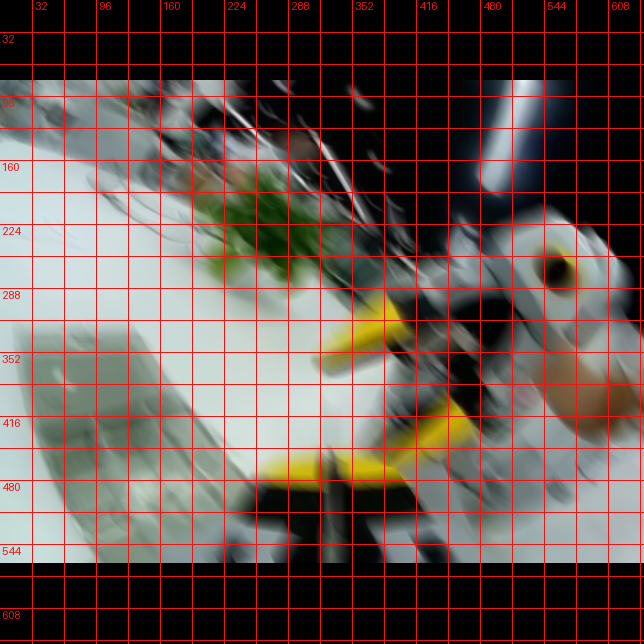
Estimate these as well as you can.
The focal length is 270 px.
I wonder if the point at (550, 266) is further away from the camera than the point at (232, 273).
no
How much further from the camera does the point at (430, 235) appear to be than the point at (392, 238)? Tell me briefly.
110.9 inches farther.
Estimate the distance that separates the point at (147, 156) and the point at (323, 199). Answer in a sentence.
They're about 191.4 inches apart.
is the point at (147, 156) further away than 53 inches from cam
no
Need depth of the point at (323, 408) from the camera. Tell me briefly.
About 20.9 inches from the camera.
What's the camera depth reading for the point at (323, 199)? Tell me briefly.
About 206.6 inches.
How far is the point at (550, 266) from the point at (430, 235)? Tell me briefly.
Looks like 215.1 inches.
